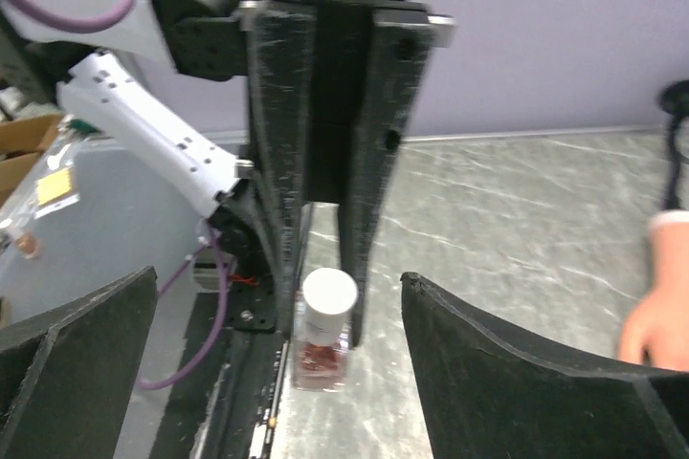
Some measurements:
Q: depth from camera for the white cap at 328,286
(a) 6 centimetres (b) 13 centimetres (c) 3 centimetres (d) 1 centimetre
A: (b) 13 centimetres
